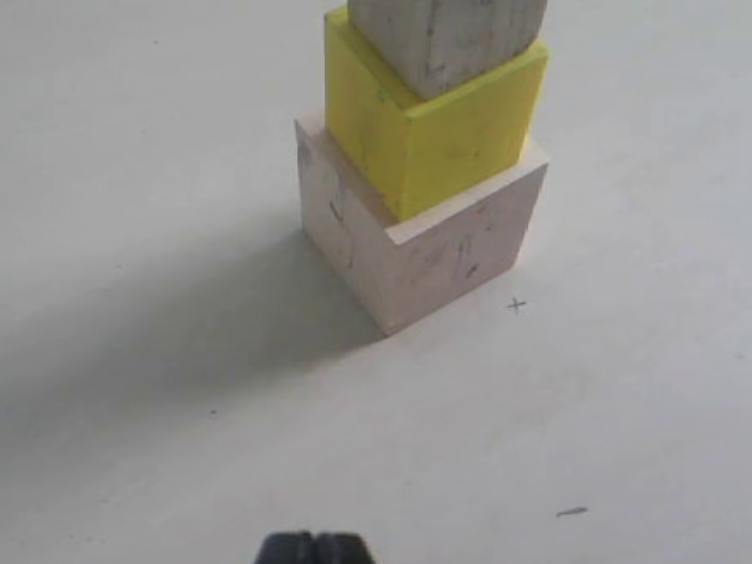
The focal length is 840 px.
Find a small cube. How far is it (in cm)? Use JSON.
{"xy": [412, 265], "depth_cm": 36.1}
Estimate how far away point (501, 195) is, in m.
0.354
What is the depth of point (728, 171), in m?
0.448
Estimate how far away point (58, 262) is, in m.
0.436
